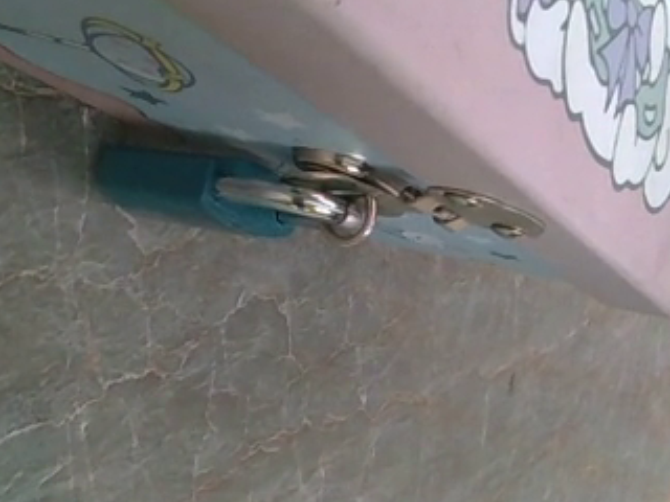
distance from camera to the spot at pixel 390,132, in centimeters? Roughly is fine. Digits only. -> 8
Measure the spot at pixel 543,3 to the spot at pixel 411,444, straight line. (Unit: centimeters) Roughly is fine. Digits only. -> 19
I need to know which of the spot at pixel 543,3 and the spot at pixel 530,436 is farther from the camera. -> spot at pixel 530,436
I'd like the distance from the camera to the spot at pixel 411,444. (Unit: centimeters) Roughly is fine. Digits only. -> 25
